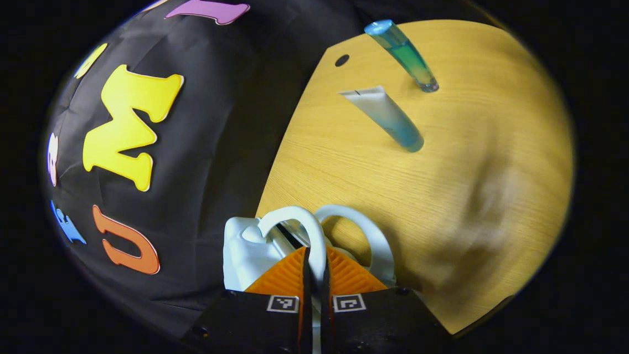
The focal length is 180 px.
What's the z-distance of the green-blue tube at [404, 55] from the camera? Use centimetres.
13.2

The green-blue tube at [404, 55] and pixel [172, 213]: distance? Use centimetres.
53.7

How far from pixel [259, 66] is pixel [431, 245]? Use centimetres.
51.3

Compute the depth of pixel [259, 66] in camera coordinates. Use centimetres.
33.9

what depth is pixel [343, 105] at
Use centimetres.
30.2

